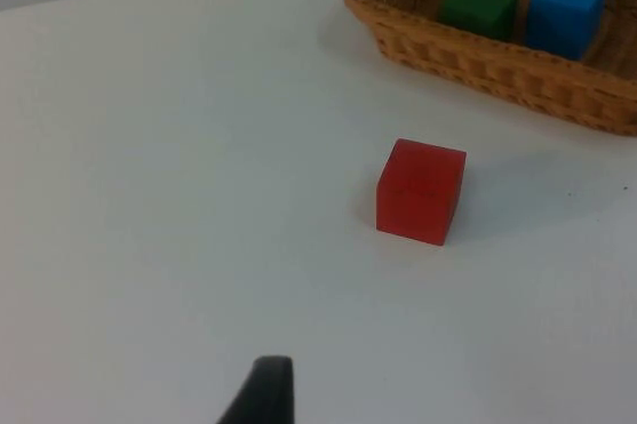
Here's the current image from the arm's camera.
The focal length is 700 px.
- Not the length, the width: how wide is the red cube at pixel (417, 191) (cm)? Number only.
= 5.4
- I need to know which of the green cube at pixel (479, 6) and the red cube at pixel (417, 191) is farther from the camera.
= green cube
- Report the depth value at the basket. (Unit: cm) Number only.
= 49.4
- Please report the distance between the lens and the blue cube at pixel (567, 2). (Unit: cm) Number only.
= 56.1
